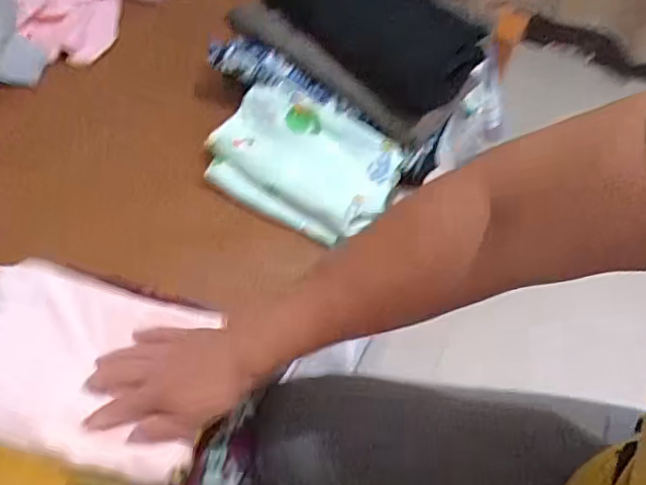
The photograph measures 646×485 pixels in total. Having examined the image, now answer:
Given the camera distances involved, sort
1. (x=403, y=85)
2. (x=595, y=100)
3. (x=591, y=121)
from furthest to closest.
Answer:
(x=595, y=100), (x=403, y=85), (x=591, y=121)

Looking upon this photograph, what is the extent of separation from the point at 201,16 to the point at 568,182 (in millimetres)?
898

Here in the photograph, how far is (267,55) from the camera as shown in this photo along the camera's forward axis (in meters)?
0.758

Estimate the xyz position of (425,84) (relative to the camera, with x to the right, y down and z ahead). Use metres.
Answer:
(0.229, -0.354, 1.300)

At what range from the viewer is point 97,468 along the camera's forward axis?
0.453m

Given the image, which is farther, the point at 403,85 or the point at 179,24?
the point at 403,85

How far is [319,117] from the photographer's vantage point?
2.449 feet

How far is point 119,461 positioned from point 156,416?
0.046 metres

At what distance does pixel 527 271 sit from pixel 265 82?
1.702 ft

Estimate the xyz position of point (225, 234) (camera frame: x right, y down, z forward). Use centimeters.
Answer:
(-12.3, -1.0, 72.4)

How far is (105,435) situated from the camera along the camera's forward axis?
0.465 metres

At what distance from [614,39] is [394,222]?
1688 millimetres

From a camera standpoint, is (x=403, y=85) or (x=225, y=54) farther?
(x=403, y=85)

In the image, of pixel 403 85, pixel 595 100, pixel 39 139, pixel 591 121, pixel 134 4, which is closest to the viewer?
pixel 591 121

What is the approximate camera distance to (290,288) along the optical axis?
1.338ft

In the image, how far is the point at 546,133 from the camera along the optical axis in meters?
0.332

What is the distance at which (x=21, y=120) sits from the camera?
28.56 inches

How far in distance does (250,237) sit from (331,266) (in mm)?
323

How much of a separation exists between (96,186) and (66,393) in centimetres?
35.9

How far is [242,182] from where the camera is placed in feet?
2.322

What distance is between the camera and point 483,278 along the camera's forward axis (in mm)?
362

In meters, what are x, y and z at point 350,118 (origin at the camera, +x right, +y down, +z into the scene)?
(0.036, -0.161, 0.752)
